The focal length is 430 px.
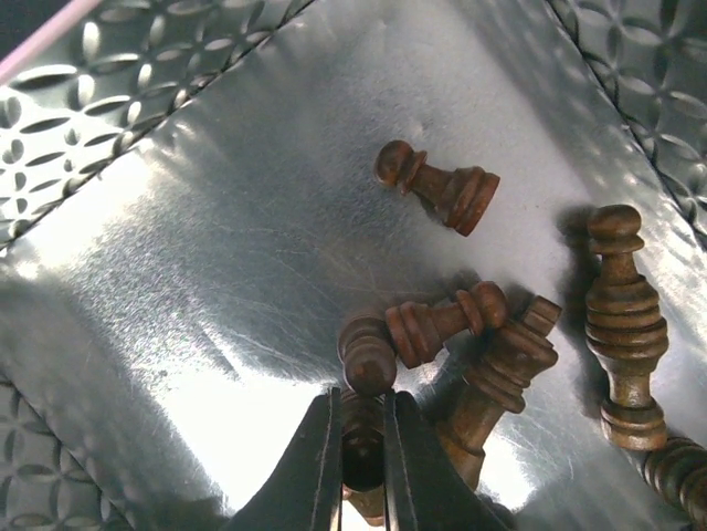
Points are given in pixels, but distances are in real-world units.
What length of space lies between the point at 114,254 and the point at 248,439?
0.062 meters

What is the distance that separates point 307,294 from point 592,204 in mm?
77

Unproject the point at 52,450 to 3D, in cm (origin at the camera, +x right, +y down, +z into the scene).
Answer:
(-8.1, 5.0, 11.6)

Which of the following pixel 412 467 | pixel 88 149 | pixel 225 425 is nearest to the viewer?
pixel 412 467

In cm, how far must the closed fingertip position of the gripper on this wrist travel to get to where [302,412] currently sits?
2.8

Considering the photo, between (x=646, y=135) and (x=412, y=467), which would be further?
(x=646, y=135)

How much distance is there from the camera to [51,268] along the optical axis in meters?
0.115

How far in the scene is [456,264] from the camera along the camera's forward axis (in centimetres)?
11.3

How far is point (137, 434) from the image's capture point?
0.120 metres

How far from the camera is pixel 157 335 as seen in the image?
11.7 cm

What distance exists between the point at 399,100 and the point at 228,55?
4.3 centimetres

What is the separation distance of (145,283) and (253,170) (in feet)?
0.138

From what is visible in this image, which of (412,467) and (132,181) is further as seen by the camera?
(132,181)

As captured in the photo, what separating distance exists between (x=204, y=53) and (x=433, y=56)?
0.054 metres

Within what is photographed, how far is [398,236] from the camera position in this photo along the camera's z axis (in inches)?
4.44

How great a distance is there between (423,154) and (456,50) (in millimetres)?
30

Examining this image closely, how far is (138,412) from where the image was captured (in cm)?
11.9

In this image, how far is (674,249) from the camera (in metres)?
0.111

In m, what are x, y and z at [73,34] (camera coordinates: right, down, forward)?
(-0.042, -0.035, 0.065)

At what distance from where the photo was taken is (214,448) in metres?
0.120

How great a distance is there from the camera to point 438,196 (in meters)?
0.101

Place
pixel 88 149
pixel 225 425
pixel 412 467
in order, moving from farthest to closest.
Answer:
pixel 225 425
pixel 88 149
pixel 412 467

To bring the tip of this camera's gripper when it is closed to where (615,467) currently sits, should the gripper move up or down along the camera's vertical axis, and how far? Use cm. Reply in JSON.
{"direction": "down", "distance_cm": 2.2}

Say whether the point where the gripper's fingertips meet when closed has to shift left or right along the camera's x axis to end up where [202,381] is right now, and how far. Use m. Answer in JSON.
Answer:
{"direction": "left", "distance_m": 0.043}

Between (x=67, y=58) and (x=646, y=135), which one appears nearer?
(x=67, y=58)

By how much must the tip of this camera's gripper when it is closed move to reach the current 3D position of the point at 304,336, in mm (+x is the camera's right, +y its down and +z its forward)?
(-15, -15, 21)

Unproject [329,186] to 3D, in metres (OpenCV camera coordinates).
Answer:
(-0.005, -0.021, 0.111)
